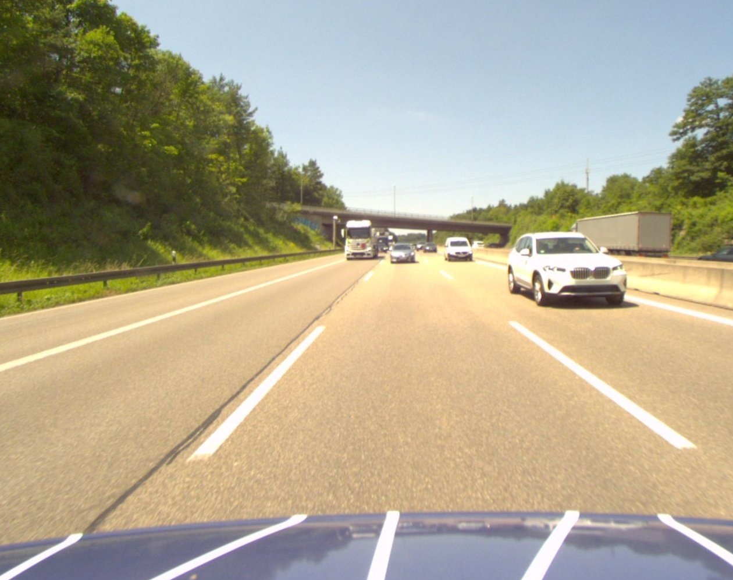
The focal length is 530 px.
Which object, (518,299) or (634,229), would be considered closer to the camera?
(518,299)

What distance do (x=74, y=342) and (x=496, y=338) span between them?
7.42 meters

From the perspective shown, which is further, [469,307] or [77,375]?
[469,307]

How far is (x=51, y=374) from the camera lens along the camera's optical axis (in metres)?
7.47

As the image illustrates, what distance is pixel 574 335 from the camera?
8.91 metres

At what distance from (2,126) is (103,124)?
9.52 meters

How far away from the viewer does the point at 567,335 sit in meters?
8.90

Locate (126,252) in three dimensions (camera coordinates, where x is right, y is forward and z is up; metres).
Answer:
(-11.67, 26.50, 1.92)

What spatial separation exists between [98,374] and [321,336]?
362 centimetres

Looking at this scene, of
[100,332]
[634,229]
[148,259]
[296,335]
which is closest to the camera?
[296,335]

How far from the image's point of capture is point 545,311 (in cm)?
1183

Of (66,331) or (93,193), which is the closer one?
(66,331)

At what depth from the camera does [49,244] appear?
22.1m

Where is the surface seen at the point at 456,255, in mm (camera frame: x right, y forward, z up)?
(6934, 39868, 2658)

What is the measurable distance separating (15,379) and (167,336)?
306cm

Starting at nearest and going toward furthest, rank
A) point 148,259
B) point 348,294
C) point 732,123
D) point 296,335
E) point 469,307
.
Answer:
point 296,335 < point 469,307 < point 348,294 < point 148,259 < point 732,123

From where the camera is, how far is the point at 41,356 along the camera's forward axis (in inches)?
341

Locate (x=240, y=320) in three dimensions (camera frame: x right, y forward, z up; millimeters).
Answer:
(-2737, 11869, -631)

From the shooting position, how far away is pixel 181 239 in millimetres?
34307

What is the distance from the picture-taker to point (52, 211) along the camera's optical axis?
25919 millimetres

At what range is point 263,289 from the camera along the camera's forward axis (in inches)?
773

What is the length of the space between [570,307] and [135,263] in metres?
21.2

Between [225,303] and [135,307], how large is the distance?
231cm
